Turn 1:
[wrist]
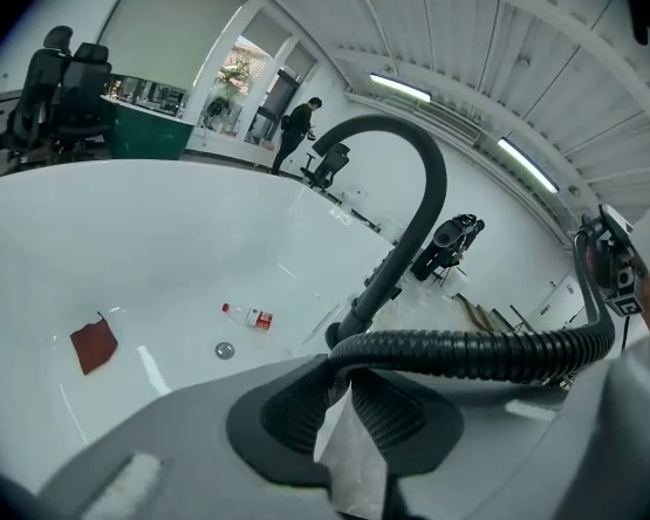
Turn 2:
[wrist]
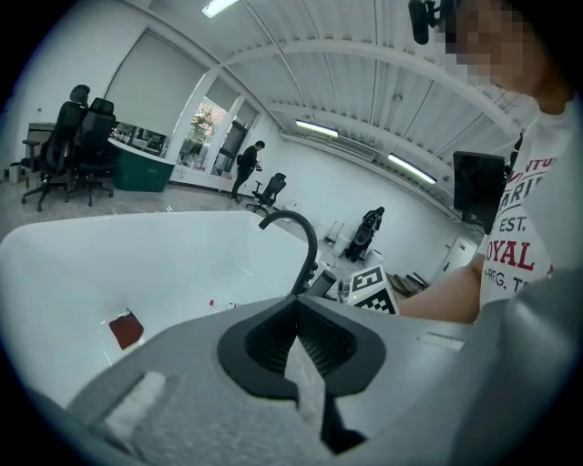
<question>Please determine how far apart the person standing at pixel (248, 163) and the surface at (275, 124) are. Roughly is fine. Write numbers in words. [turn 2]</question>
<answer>two hundred three centimetres</answer>
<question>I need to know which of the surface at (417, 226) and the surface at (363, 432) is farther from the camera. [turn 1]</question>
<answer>the surface at (363, 432)</answer>
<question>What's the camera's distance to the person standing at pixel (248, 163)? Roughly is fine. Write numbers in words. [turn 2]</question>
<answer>three hundred eleven centimetres</answer>
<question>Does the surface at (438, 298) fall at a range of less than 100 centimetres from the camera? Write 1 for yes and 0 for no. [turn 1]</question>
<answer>0</answer>
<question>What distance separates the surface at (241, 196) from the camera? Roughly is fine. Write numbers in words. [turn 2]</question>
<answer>four hundred twenty-eight centimetres</answer>
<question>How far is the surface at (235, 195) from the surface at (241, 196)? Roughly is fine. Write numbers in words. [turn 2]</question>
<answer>ninety-four centimetres</answer>
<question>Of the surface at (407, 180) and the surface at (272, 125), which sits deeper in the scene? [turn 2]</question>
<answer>the surface at (272, 125)</answer>
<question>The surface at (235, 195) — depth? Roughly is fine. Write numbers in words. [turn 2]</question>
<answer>three hundred thirty-eight centimetres</answer>
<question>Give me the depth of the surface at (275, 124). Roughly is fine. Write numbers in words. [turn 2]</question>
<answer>three hundred eighty-four centimetres</answer>
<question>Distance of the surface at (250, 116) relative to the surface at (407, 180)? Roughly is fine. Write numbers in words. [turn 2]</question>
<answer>four hundred eighty-nine centimetres</answer>
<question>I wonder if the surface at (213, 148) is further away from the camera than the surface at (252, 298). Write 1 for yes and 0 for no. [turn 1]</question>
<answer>1</answer>
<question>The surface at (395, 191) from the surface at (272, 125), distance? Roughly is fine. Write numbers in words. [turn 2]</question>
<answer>four hundred twenty-nine centimetres</answer>
